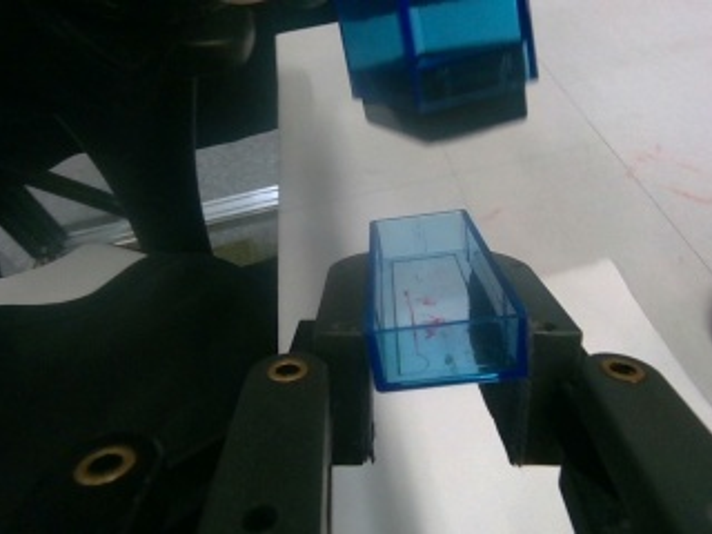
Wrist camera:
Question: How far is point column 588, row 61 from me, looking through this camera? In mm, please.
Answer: Approx. 336 millimeters.

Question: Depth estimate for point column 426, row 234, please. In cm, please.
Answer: Approx. 12.3 centimeters.

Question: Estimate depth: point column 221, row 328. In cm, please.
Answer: Approx. 26.6 centimeters.

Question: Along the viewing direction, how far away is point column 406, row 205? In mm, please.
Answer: Approx. 273 millimeters.

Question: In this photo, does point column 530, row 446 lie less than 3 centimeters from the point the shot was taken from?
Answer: No.

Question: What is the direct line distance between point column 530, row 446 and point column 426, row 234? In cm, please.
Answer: Approx. 6.0 centimeters.

